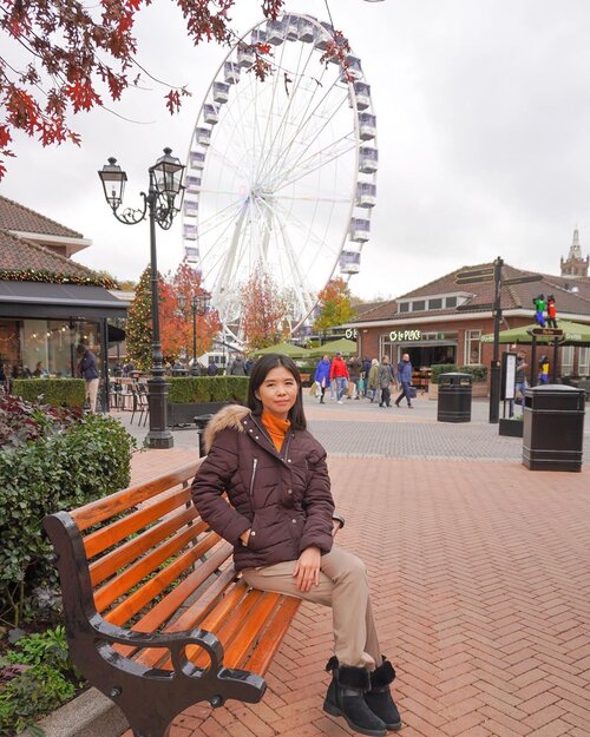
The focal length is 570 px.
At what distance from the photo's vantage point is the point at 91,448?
3.18m

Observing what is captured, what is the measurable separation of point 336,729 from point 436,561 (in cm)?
221

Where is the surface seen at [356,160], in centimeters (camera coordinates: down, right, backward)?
(-860, 256, -2352)

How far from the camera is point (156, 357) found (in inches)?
393

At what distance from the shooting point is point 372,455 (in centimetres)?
915

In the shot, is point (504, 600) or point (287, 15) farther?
point (287, 15)

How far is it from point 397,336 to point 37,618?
31553mm

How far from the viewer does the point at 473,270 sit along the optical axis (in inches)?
458

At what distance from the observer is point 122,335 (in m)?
22.6

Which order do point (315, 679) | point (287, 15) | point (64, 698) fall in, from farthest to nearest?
point (287, 15) > point (315, 679) > point (64, 698)

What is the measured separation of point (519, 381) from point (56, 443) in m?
15.2

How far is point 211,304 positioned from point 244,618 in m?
28.4

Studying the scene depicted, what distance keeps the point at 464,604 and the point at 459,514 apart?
2.17m

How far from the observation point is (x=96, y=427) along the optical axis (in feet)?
12.0

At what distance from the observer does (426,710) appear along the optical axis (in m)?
2.48

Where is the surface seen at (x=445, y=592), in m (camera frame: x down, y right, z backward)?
(1.50, 1.01, -3.79)

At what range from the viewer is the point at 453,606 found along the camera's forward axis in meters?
3.57

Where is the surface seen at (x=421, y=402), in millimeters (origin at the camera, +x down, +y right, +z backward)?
(1325, 4913, -22000)

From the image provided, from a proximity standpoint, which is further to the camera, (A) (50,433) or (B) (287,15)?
(B) (287,15)

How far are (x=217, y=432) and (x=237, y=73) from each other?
28.2 metres

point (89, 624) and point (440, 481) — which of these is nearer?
point (89, 624)

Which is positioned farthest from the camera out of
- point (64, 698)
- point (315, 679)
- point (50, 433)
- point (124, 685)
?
point (50, 433)

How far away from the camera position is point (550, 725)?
7.86 feet
